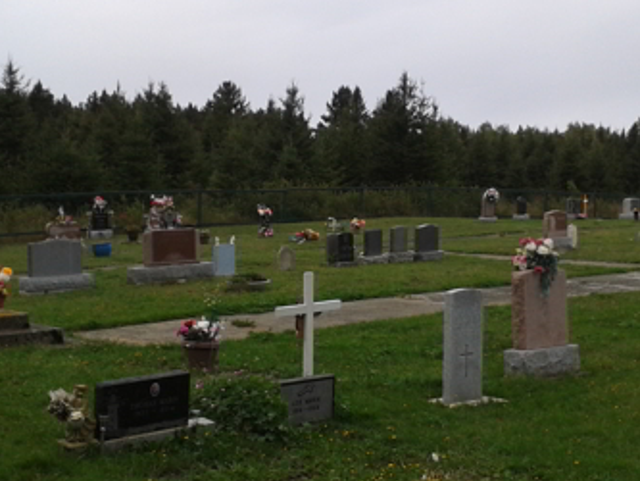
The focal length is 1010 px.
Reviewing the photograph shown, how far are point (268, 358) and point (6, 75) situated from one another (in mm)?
40970

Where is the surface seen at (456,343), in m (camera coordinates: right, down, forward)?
(1.31, 0.99, 9.64)

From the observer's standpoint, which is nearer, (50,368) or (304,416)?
(304,416)

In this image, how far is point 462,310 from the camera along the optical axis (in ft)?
32.0

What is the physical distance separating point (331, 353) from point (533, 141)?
5746cm

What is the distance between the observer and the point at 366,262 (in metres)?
24.6

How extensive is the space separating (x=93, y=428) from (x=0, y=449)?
72cm

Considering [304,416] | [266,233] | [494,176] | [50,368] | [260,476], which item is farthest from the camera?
[494,176]

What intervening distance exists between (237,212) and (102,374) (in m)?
31.8

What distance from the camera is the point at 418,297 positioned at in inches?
714

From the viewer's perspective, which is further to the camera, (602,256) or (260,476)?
(602,256)

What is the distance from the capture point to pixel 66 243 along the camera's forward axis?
19.8m

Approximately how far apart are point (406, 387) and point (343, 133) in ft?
156

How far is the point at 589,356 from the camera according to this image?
39.3 ft

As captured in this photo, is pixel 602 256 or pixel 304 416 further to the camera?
pixel 602 256

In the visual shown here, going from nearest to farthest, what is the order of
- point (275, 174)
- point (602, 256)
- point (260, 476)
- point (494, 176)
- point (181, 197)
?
1. point (260, 476)
2. point (602, 256)
3. point (181, 197)
4. point (275, 174)
5. point (494, 176)

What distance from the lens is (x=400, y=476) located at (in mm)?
7252

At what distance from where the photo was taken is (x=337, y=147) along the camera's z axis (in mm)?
56277

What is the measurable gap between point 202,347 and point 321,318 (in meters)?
4.92

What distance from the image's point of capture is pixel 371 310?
16319mm

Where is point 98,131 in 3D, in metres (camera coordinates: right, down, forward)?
(-10.94, -5.39, 50.86)

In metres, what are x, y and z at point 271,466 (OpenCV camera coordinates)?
(-0.35, 1.68, 7.58)

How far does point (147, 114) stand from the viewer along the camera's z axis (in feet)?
180
